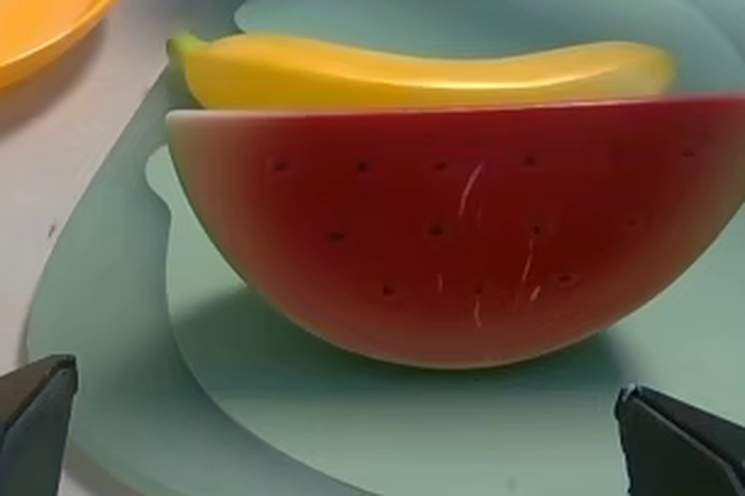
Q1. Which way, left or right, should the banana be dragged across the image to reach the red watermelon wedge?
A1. right

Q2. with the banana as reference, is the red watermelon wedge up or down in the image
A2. down

